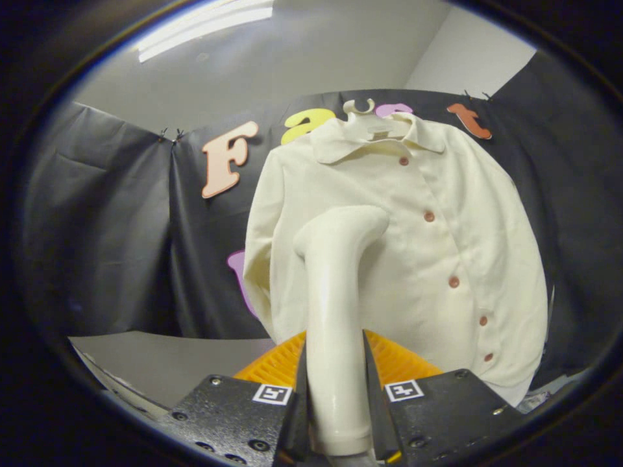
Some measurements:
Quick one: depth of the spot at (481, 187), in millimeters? 244 millimeters
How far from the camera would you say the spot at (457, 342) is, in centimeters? 17.7 centimeters
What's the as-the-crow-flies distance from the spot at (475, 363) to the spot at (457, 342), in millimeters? 58 millimeters
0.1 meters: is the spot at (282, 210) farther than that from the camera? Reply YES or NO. YES
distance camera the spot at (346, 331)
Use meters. 0.106 meters
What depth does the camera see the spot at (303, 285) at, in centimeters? 23.4 centimeters
